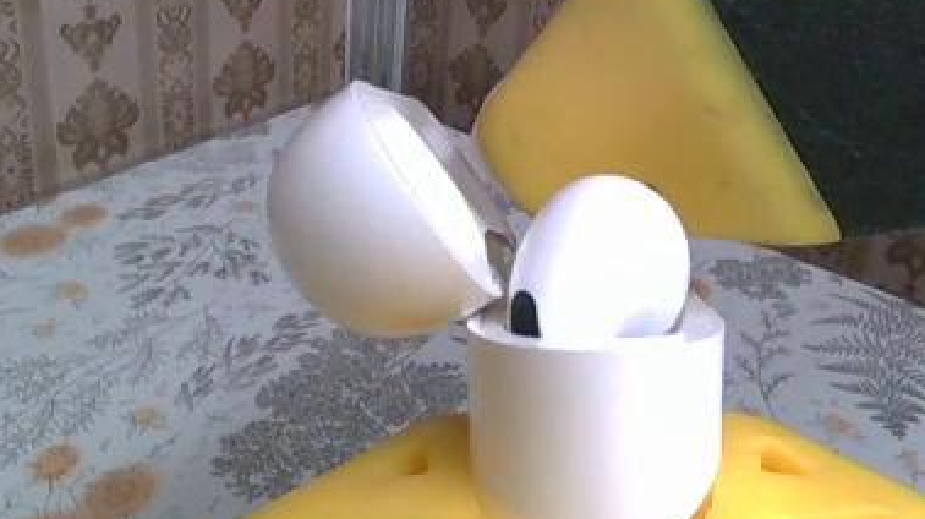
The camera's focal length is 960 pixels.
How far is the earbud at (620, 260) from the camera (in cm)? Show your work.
Actual size ≈ 1.5 cm
Edge pixels: (515, 260), (688, 260)
Apparent size = 688 - 515 = 173 px
Distance = focal length × actual size / apparent size = 960 × 1.5 / 173 = 8.3 cm
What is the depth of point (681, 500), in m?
0.071
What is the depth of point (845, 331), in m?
0.631
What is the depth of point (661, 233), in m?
0.079
